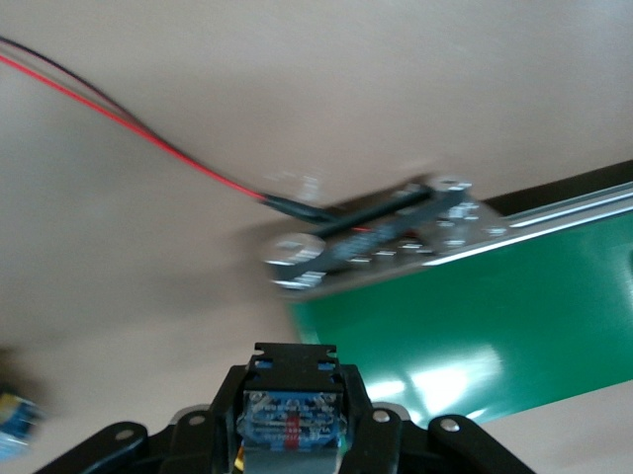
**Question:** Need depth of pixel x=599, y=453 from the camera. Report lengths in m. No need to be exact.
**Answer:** 0.46 m.

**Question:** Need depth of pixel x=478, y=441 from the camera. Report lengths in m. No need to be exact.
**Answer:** 0.10 m.

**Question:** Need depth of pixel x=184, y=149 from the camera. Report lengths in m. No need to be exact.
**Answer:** 0.23 m.

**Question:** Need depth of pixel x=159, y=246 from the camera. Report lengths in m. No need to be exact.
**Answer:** 0.25 m.

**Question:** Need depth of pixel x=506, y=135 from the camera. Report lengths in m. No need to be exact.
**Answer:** 0.25 m.

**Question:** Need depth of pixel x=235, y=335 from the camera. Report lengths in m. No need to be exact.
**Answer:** 0.29 m.

